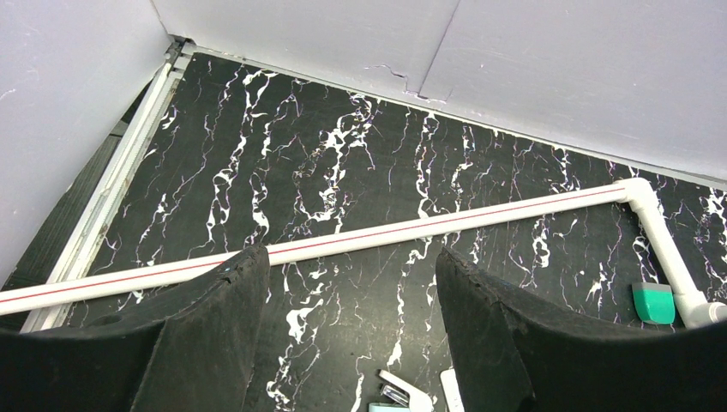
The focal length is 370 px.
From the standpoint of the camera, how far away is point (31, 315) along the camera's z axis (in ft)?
1.339

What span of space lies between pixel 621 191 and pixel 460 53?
12.20 inches

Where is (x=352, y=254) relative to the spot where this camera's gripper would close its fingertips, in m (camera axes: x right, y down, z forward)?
(-0.003, 0.040, 0.332)

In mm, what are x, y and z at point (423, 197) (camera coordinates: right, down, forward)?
(94, -17, 521)

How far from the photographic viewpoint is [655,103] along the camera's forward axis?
493 mm

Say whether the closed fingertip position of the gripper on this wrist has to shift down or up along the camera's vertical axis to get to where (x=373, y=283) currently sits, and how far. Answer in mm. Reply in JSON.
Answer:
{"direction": "down", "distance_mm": 76}

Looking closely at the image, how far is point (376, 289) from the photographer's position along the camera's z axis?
0.469 m

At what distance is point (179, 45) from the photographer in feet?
1.893

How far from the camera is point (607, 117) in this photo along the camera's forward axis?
1.746 ft

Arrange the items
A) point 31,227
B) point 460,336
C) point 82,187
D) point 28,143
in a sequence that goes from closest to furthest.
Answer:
1. point 460,336
2. point 28,143
3. point 31,227
4. point 82,187

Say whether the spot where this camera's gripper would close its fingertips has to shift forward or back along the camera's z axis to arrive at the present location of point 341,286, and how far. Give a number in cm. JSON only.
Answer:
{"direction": "forward", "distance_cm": 31.6}

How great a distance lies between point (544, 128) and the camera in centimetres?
57.4

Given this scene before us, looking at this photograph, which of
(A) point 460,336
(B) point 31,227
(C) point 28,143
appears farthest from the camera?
(B) point 31,227

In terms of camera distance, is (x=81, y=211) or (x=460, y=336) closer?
(x=460, y=336)

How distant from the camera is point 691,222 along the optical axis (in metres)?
0.561

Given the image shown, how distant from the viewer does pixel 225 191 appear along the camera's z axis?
1.607 ft

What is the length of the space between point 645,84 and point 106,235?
70.6cm

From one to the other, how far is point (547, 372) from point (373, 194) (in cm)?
45.5

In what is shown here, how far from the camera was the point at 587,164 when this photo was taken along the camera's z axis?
576 mm

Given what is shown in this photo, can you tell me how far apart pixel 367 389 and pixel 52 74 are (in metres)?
0.498

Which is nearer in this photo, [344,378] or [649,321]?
[344,378]

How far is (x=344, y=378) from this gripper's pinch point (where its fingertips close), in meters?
0.332

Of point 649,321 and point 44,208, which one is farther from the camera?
point 649,321

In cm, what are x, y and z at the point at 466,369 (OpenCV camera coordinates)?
(3.3, 4.7, 10.9)

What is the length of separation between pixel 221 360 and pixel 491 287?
0.074 meters

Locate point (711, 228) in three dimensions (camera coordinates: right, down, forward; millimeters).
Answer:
(543, 29, 561)

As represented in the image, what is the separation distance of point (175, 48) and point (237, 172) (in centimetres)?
24.8
